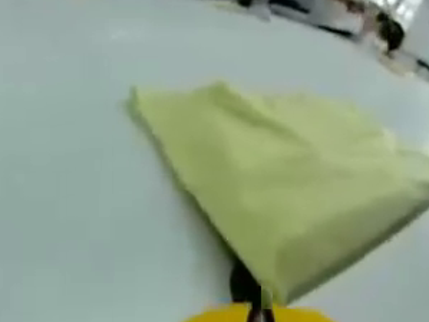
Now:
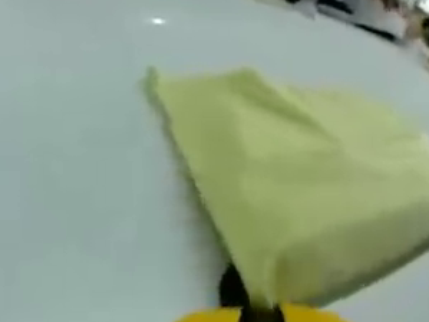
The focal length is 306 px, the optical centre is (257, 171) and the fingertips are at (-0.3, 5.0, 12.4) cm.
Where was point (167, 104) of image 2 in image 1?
[151, 121]
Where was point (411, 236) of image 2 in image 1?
[378, 225]
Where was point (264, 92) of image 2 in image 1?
[242, 105]
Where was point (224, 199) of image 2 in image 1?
[223, 208]
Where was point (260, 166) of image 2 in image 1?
[249, 176]
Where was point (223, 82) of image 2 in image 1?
[204, 99]
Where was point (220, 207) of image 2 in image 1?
[220, 216]
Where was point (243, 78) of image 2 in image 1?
[220, 92]
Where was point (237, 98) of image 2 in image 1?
[218, 113]
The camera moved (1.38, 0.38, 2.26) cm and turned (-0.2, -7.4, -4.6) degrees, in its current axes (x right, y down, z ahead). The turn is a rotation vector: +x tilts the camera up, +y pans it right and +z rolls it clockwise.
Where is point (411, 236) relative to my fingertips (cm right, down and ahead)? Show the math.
Match in image 1: (378, 225)
Lens distortion: too large to triangulate
Estimated depth: about 19.9 cm
Right of the camera: about 11.2 cm
Down from the camera: about 4.7 cm
From the fingertips = (right, down, depth) - fingertips = (11.2, 4.7, 19.9) - (-0.3, 5.0, 12.4) = (11.5, -0.3, 7.5) cm
Would the fingertips close on that exact spot? no
